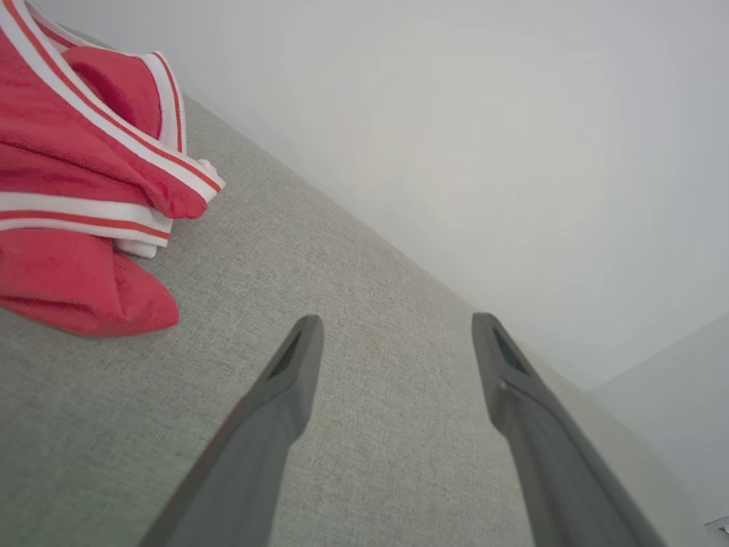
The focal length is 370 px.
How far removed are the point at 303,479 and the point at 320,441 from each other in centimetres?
2.2

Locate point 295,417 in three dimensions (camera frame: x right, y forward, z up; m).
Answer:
(-0.015, 0.081, -0.031)

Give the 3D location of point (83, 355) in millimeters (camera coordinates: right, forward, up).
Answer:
(-122, 169, -36)

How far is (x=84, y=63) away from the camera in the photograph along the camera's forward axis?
7.68 inches

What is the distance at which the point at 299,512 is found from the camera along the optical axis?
0.173 meters

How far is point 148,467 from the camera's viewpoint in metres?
0.154

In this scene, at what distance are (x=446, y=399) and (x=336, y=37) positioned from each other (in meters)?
0.456

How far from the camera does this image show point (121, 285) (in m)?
0.174

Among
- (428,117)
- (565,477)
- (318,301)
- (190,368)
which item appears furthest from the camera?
(428,117)

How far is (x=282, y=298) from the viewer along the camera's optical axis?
0.840 feet

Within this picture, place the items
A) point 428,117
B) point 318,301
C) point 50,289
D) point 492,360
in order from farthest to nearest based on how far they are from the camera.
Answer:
point 428,117
point 318,301
point 50,289
point 492,360

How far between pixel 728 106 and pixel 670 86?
86 millimetres

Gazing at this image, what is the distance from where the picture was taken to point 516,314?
0.670 meters

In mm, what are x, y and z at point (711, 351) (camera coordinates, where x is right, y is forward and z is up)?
(684, 640, -153)

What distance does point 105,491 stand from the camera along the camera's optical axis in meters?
0.142

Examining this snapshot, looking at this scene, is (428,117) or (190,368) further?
(428,117)

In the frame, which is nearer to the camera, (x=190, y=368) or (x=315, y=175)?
(x=190, y=368)

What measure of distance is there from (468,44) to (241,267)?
16.10 inches

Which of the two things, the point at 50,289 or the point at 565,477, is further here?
the point at 50,289

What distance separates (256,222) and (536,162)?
1.372ft

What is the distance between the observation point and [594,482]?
0.177 ft

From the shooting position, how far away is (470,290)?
654mm

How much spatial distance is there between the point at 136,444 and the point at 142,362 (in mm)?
38
